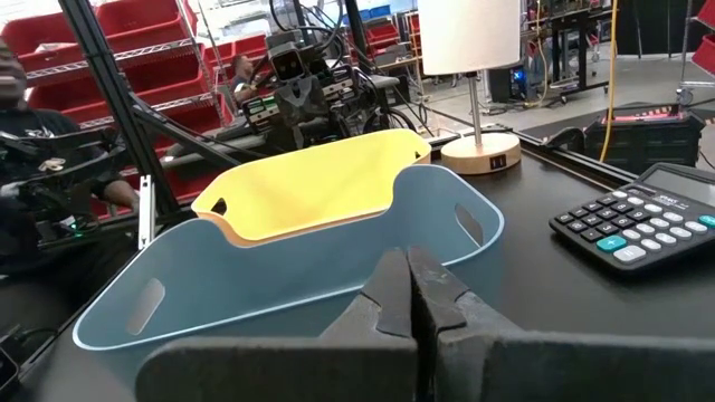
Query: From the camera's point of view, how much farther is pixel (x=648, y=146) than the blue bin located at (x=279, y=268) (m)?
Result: Approximately 1.341 m
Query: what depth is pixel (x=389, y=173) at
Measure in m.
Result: Approximately 0.506 m
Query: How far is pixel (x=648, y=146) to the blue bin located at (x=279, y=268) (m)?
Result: Approximately 2.001 m
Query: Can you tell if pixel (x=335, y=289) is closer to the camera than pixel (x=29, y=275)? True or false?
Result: True
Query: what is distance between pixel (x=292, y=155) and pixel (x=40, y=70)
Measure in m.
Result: Approximately 2.138 m
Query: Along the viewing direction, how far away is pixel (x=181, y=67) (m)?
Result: Approximately 2.079 m
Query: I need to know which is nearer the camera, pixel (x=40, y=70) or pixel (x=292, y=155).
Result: Pixel (x=292, y=155)
